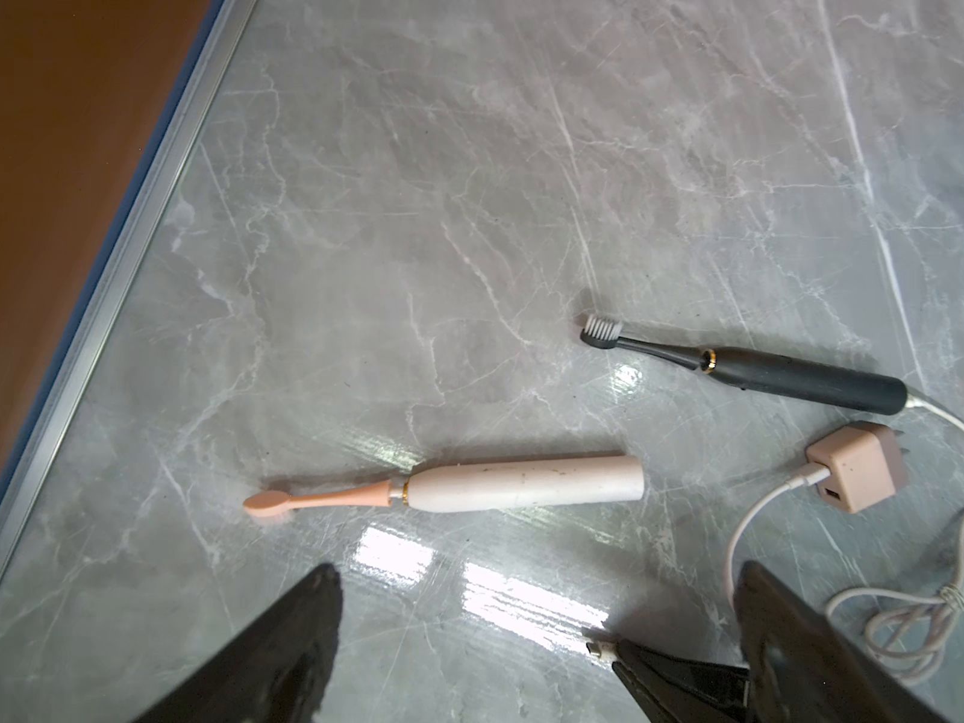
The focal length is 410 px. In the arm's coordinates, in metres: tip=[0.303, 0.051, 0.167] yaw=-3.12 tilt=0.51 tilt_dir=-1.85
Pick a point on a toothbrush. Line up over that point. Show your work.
Toothbrush: pixel (740, 367)
Going straight down, the gripper lands at: (501, 447)
Gap right in the image ≈ 0.145 m
Gap up in the image ≈ 0.045 m
Image right, in the arm's axes = (cos(yaw), sin(yaw)) = (cos(-3.12), sin(-3.12)) = (-1.000, -0.022)
Image up, in the arm's axes = (-sin(yaw), cos(yaw)) = (0.022, -1.000)
Move = gap right × image right + gap up × image up = 0.145 × (-1.000, -0.022) + 0.045 × (0.022, -1.000) = (-0.144, -0.048) m
Target = tip + move = (0.303, 0.051) + (-0.144, -0.048) = (0.159, 0.003) m
Length of the move = √((-0.144)² + (-0.048)²) = 0.152 m
Lined up already (within 0.02 m)? 0.152 ≥ 0.02, so no
